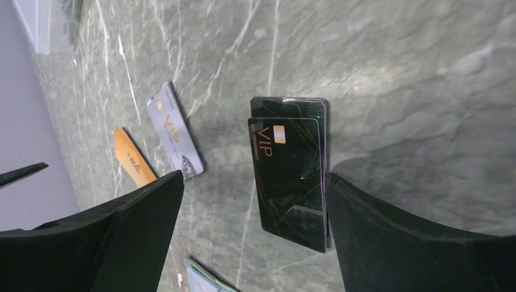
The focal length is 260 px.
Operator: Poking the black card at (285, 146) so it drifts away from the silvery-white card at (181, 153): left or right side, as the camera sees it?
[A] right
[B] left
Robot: B
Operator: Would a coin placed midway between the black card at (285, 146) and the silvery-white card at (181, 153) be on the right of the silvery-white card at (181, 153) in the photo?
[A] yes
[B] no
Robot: A
